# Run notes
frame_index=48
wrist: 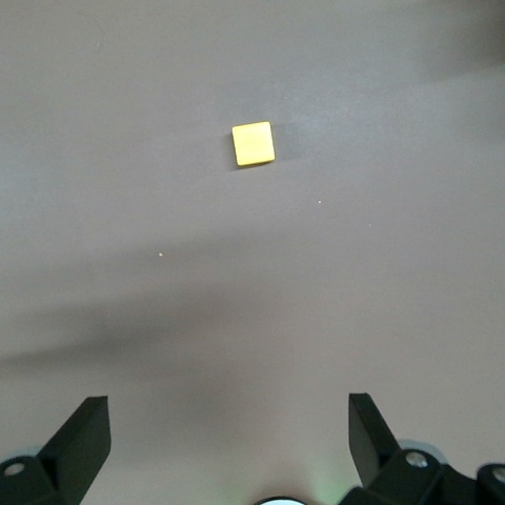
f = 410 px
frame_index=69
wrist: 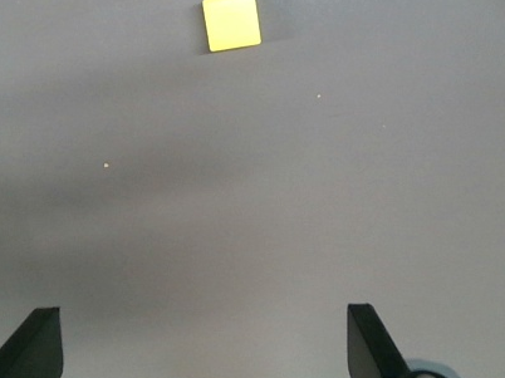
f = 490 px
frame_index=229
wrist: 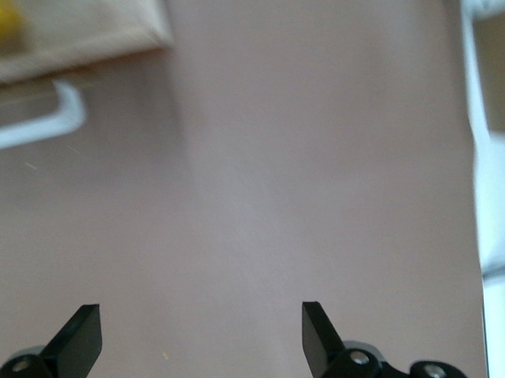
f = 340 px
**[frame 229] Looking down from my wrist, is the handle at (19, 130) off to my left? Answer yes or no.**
Yes

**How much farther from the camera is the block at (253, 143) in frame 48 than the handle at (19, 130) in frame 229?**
14.0cm

